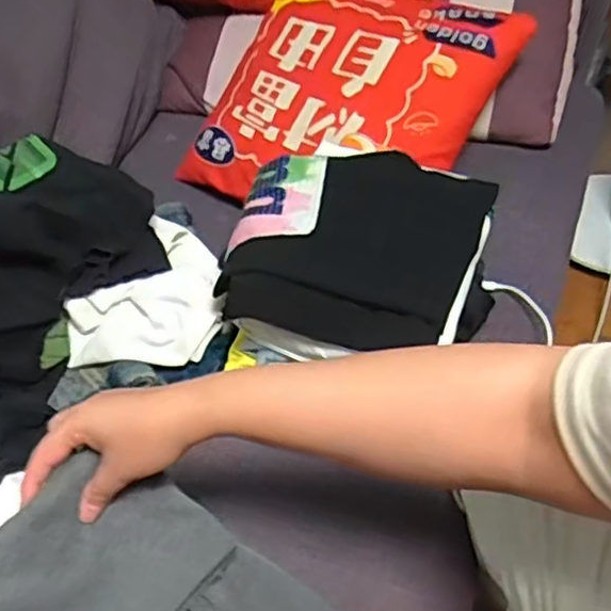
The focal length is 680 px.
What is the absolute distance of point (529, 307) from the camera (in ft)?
2.666

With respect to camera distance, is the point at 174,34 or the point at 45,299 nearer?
the point at 45,299

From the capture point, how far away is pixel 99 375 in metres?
0.756

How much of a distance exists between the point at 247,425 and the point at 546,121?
681 millimetres

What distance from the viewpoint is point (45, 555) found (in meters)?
0.486

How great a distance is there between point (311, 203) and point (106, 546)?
0.399 m

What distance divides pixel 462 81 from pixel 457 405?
1.801ft

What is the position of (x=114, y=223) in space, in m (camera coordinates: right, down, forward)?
(-0.218, -0.090, 0.791)

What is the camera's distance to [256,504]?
2.121 ft

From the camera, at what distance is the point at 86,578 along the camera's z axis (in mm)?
493

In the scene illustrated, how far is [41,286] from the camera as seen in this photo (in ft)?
2.364

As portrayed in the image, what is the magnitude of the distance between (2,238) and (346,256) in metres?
0.340

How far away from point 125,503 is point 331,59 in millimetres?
617

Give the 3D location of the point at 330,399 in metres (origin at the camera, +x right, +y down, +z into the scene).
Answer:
(0.016, 0.063, 0.438)

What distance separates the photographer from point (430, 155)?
86.6 cm

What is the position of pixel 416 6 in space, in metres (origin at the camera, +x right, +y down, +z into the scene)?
(0.138, -0.365, 0.903)

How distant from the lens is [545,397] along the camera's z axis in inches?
15.32

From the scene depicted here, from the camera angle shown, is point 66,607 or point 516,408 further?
point 66,607

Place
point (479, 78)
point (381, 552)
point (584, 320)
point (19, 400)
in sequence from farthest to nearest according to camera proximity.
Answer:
point (584, 320)
point (479, 78)
point (19, 400)
point (381, 552)

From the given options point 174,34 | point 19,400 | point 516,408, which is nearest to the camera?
point 516,408

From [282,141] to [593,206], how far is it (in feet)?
2.770

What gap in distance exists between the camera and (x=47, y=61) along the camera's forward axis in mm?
953

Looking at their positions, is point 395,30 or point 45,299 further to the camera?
point 395,30
